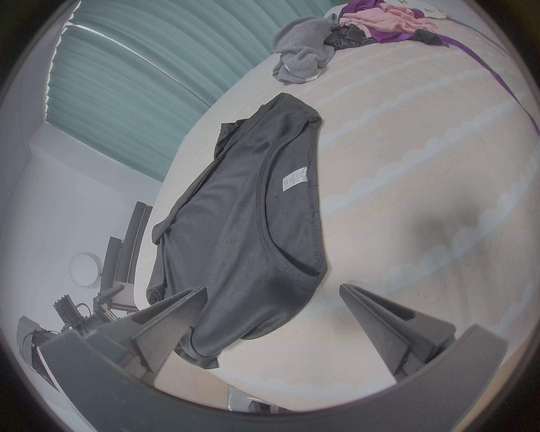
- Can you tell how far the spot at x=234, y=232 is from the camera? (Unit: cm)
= 18.3
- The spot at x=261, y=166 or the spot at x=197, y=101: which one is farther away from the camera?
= spot at x=197, y=101
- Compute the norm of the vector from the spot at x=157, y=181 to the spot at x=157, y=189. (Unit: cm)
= 14.4
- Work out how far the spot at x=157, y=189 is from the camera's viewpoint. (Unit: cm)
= 206.1
